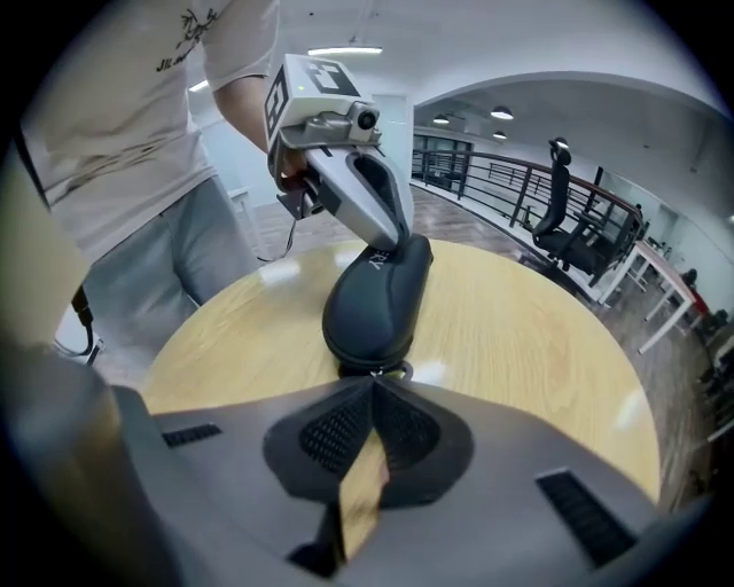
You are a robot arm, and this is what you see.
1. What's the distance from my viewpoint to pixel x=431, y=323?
About 17 cm.
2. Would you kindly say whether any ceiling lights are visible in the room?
Yes, there are.
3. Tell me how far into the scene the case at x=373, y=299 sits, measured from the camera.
About 12 cm.
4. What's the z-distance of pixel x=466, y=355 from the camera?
About 14 cm.
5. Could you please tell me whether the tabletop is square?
No, it is round.
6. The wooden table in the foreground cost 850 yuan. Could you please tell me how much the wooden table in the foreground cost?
The wooden table cost 850 yuan.
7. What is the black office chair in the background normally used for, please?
Sitting on.
